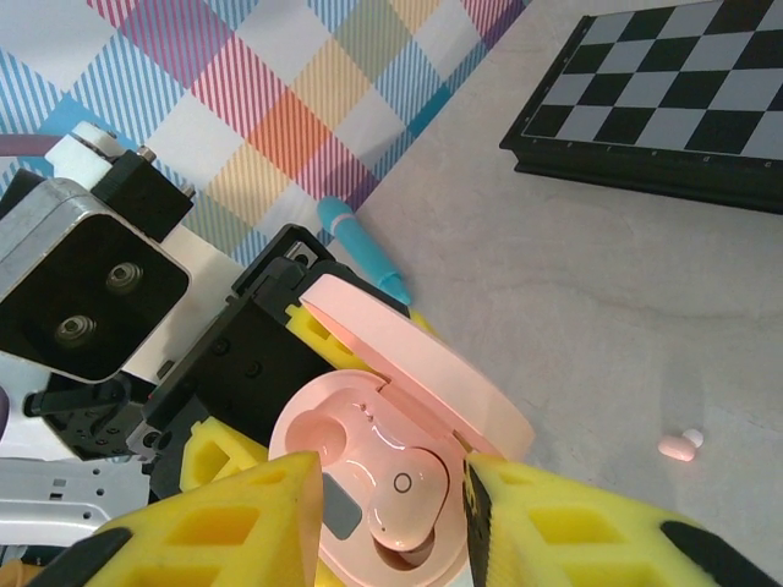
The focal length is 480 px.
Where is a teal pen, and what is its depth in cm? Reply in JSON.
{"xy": [338, 219], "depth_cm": 62.9}
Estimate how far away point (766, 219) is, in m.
0.357
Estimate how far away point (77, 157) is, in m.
0.137
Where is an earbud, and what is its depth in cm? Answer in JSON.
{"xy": [404, 510], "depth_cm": 10.4}
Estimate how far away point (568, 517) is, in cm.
7.0
